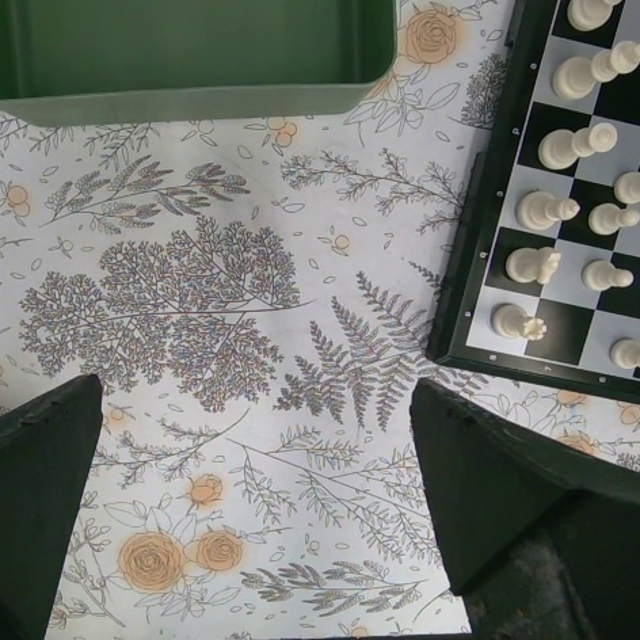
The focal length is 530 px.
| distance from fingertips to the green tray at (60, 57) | 218 millimetres. |
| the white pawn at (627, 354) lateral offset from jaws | 195 millimetres right. |
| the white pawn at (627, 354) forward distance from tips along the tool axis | 84 millimetres. |
